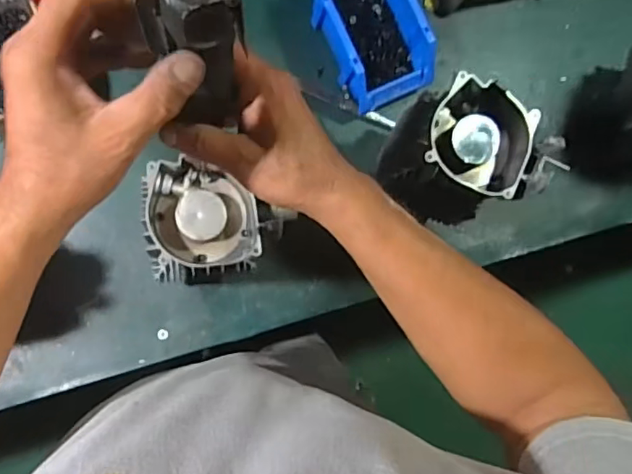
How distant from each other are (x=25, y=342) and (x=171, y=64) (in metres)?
0.55

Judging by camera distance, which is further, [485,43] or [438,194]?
[485,43]

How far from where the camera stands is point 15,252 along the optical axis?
0.958 ft

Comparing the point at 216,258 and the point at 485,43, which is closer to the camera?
the point at 216,258

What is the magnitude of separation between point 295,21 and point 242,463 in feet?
2.17

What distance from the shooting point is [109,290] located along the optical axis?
28.27 inches

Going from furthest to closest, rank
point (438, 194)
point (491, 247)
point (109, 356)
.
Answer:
point (491, 247)
point (109, 356)
point (438, 194)

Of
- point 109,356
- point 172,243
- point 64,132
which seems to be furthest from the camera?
point 109,356

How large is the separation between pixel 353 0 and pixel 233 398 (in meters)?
0.61

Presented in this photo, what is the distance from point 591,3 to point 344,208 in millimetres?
709

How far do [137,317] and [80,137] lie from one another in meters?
0.48

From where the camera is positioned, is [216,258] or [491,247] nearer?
[216,258]

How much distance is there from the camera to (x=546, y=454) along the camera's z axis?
0.34 meters

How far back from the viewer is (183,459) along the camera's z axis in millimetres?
282

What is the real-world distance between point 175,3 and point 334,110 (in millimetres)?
540

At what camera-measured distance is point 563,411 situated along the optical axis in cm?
38.0

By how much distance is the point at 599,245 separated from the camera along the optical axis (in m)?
1.64

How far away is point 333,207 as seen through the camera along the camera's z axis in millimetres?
386

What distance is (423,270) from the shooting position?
15.13 inches

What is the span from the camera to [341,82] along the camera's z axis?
2.587 feet

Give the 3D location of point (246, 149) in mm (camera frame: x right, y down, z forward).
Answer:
(-49, -59, 376)

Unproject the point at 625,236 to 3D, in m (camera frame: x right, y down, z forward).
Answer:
(0.841, 0.003, 1.614)

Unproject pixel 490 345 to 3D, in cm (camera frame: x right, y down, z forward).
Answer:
(11.7, 7.5, 38.5)
